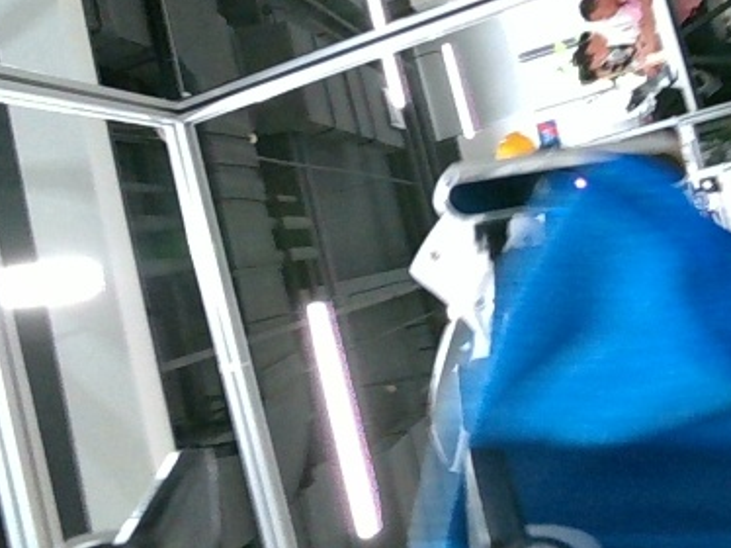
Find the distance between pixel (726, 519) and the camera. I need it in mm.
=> 144 millimeters.
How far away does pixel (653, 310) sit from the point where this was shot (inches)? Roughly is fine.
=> 6 inches.
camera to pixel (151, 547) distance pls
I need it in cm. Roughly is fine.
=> 13 centimeters.
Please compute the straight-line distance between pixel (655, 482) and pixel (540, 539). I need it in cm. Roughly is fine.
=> 4 centimeters.
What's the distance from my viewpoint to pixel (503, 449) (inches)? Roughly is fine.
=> 6 inches.
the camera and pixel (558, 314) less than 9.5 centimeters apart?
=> No.
